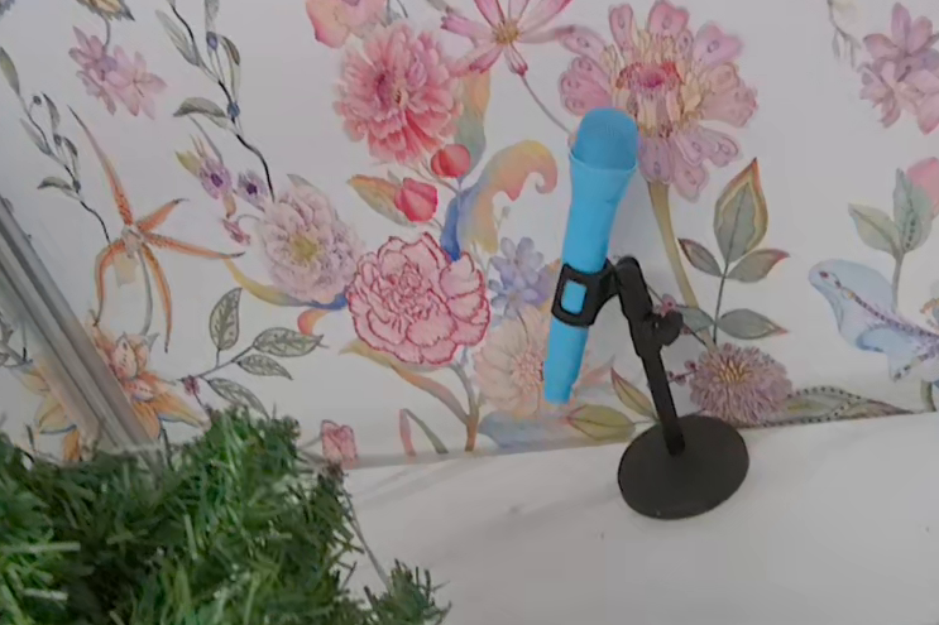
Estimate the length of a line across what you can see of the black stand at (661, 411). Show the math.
Actual span: about 19.9 cm
Edge pixels: (606, 268), (700, 512)
Span in the image = sqrt((700 - 606)^2 + (512 - 268)^2) = 261 px
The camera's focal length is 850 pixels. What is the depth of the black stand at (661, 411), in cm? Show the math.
Distance from the camera = focal length * actual span / span in the image = 850 * 19.9 / 261 = 64.8 cm
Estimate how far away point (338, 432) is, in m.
0.92
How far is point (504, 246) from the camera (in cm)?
74.5
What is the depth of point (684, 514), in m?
0.67
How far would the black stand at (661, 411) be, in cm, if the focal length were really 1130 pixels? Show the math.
Distance from the camera = focal length * actual span / span in the image = 1130 * 19.9 / 261 = 86.2 cm
